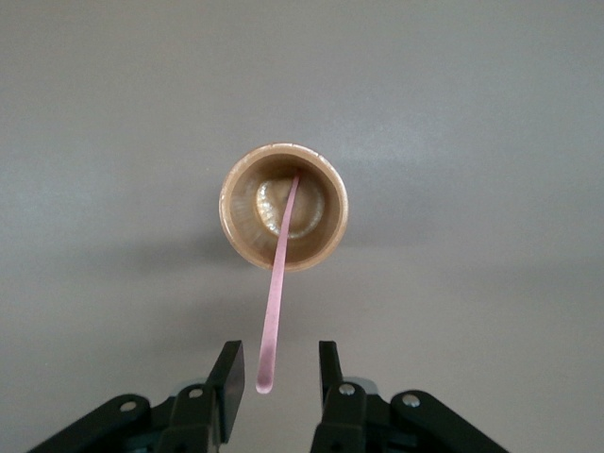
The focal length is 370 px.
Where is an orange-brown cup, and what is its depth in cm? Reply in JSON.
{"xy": [317, 205], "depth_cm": 35.1}
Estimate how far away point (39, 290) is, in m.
0.367
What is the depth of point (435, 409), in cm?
10.5
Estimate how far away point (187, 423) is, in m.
0.099
